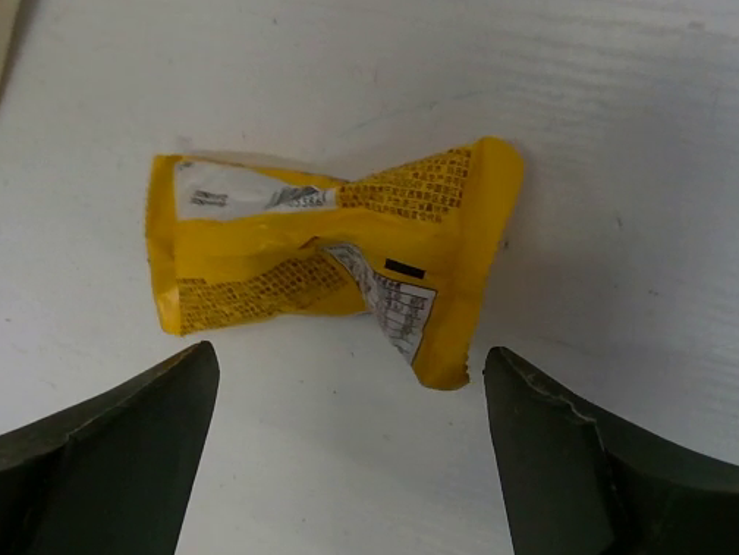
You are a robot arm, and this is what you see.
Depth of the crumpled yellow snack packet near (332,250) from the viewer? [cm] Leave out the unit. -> 15.6
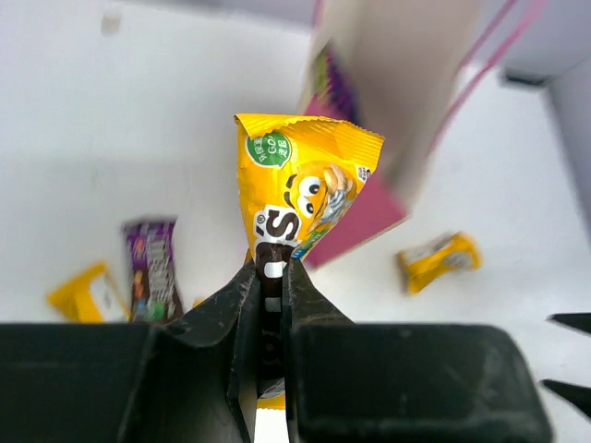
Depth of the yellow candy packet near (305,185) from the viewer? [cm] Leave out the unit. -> 13.5
